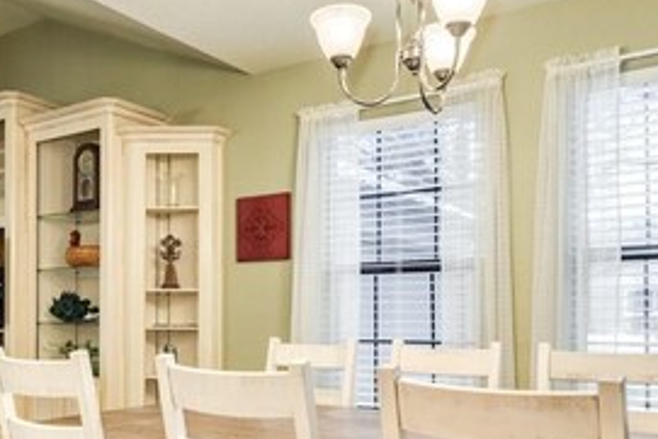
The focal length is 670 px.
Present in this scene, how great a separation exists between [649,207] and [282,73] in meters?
1.98

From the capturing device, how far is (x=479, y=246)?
3081mm

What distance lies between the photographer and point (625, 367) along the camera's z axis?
221 centimetres

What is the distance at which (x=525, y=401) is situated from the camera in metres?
1.08

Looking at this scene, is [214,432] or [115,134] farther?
[115,134]

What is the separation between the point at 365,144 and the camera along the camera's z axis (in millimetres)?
3528

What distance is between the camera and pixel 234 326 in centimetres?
378

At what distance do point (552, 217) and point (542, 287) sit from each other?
0.97ft

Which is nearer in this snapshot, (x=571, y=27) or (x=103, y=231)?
(x=571, y=27)

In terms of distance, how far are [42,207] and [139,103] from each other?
90 centimetres

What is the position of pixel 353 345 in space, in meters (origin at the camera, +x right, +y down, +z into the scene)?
(0.09, 0.50, 2.59)

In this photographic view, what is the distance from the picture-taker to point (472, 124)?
10.6 ft

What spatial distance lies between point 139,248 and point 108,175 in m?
0.45

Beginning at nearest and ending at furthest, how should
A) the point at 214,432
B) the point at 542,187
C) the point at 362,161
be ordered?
the point at 214,432, the point at 542,187, the point at 362,161

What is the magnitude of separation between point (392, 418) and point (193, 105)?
3.25m

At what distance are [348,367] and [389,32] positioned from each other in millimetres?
1751

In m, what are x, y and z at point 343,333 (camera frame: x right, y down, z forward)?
(0.06, 0.59, 3.35)

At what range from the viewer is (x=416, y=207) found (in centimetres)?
336

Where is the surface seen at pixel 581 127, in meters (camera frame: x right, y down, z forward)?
(1.03, -0.36, 2.95)

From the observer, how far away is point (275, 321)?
3650mm

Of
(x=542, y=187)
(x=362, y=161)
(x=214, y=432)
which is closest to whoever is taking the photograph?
(x=214, y=432)

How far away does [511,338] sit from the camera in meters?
2.95

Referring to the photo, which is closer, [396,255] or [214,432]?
[214,432]
